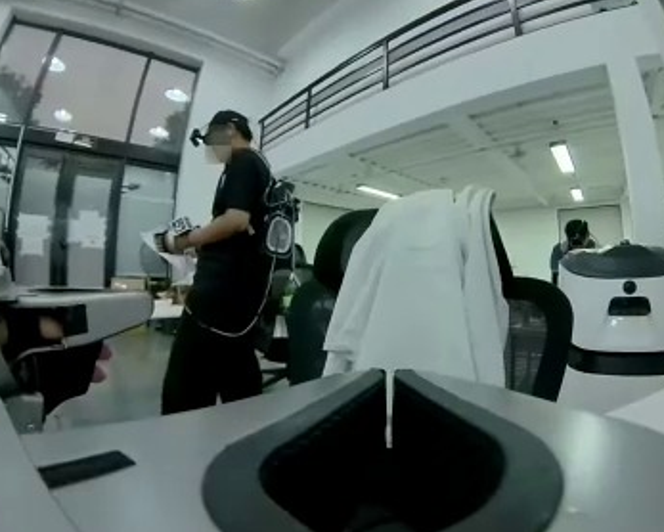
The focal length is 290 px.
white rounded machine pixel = 626,303
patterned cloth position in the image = Not visible.
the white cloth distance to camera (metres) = 0.4
